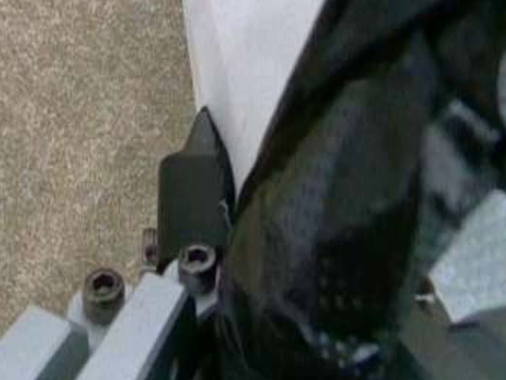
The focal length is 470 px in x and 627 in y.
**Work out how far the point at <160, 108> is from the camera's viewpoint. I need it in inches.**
It's roughly 12.8 in from the lens.

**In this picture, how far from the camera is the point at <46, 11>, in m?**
0.266 m, roughly.

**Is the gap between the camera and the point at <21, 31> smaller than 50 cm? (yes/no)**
Yes.

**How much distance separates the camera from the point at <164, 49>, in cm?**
31.8 cm.

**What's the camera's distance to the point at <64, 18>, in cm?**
Roughly 27.3 cm.

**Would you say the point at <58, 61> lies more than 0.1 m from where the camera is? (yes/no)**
Yes.

